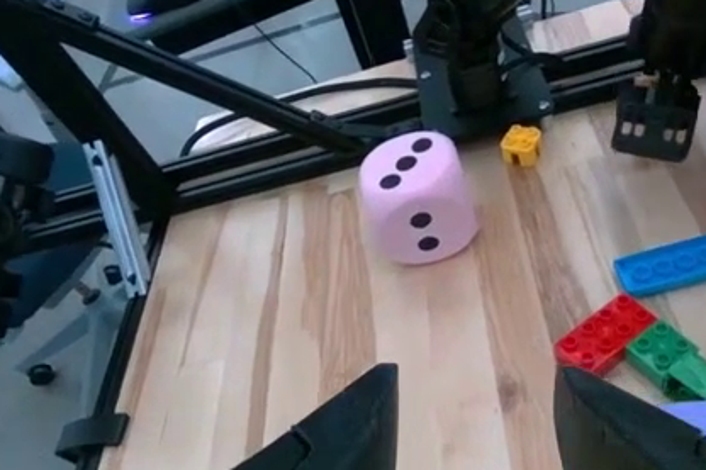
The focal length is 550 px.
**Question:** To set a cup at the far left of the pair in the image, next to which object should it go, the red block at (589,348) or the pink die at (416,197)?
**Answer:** The pink die.

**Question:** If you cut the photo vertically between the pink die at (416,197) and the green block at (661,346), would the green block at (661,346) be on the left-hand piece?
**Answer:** No.

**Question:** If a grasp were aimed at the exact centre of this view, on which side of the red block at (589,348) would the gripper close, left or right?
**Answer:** Left.

